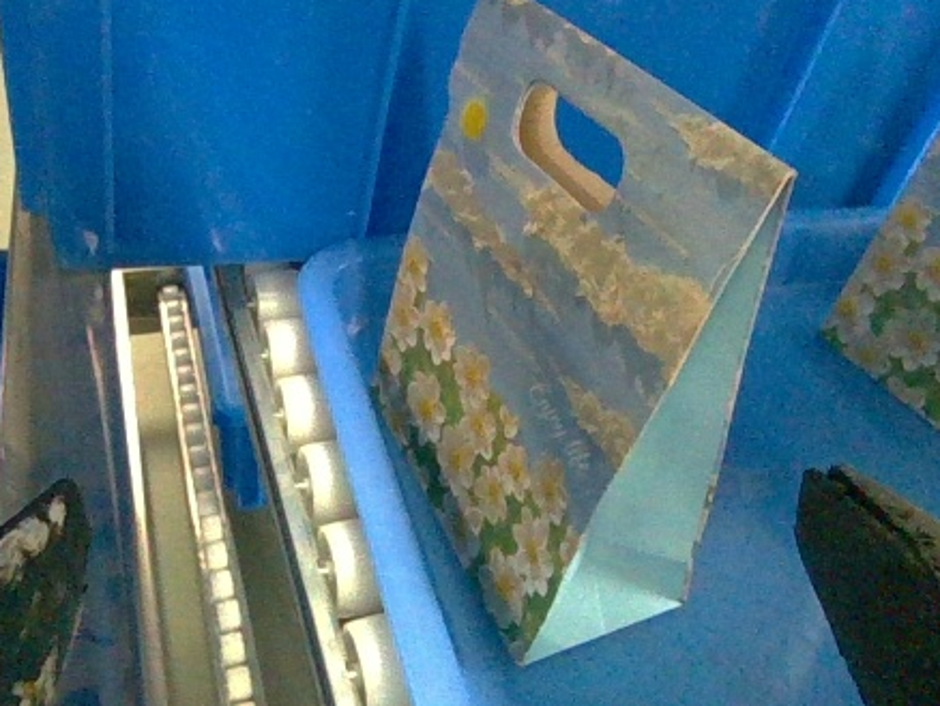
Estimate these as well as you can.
Determine how far the end effector tips are from the bag. In mm, please. Roughly is fine. Use a full sentence.
The gap from the gripper tips to the bag is around 120 millimetres.
